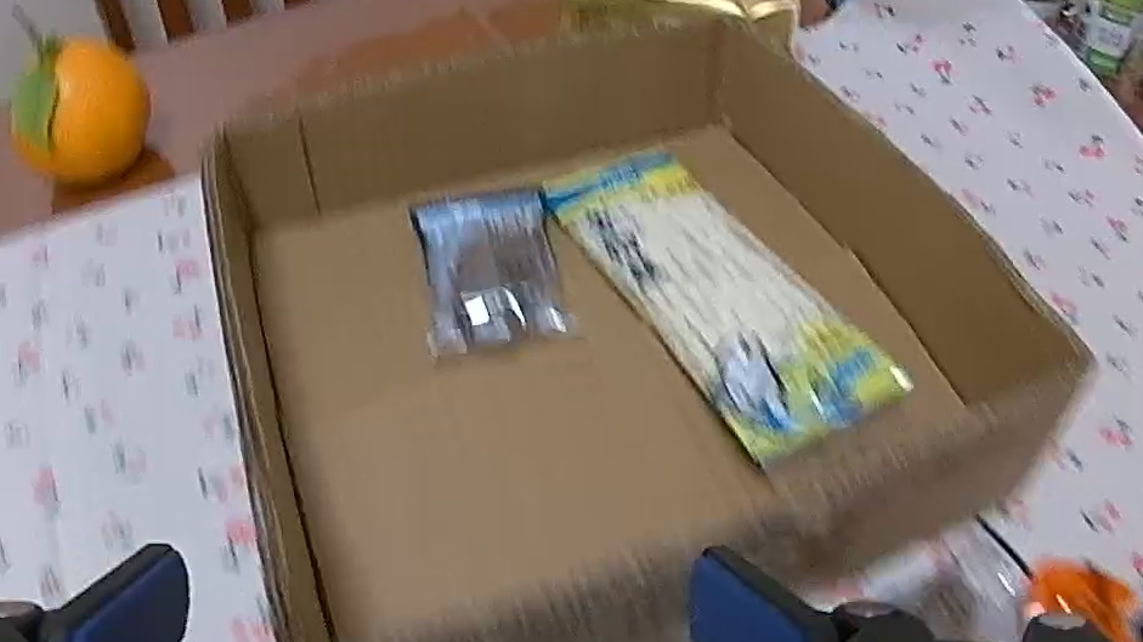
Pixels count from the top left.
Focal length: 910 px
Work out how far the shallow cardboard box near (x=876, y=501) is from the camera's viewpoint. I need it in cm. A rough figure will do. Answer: 22
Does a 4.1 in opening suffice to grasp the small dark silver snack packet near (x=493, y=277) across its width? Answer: Yes.
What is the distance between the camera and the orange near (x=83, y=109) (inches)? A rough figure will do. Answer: 17
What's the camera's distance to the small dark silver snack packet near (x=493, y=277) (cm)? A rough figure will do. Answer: 35
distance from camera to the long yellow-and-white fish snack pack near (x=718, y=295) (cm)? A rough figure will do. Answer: 32
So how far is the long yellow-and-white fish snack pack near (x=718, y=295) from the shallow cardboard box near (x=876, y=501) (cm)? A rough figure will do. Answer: 12
